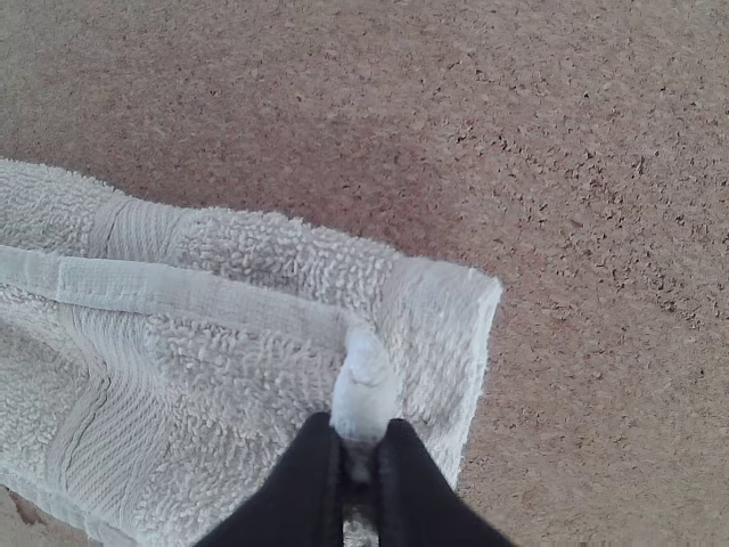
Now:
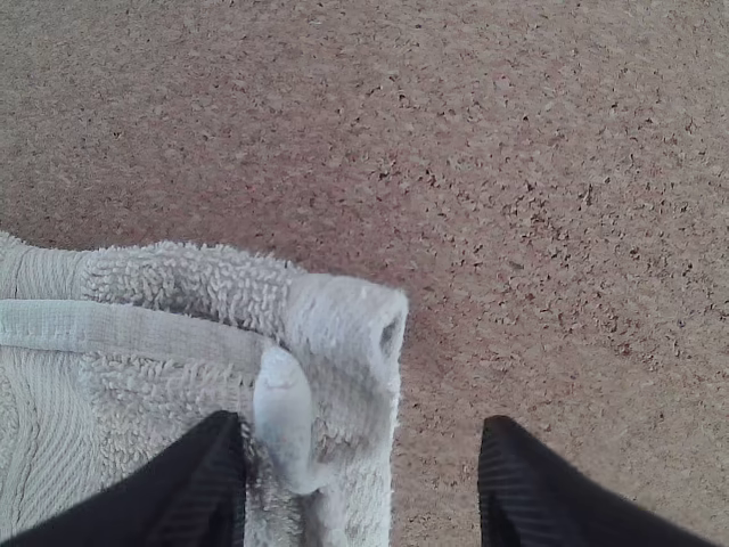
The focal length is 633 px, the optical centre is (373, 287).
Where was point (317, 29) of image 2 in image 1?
[403, 9]
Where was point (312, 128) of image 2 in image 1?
[398, 94]
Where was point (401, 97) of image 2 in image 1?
[478, 72]
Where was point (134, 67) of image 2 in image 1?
[232, 34]
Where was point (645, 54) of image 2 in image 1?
[690, 45]
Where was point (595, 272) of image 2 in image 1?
[645, 234]
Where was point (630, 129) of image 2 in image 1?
[677, 110]
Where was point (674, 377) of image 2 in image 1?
[714, 336]
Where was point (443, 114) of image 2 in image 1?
[515, 88]
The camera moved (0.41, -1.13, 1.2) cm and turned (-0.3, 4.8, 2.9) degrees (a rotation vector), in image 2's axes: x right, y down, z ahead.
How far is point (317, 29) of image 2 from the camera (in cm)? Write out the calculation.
In image 1: (403, 9)
Lens distortion: too large to triangulate
Depth ≈ 11.3 cm
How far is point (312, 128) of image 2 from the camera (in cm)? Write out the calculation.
In image 1: (398, 94)
Lens distortion: too large to triangulate
Depth ≈ 11.6 cm
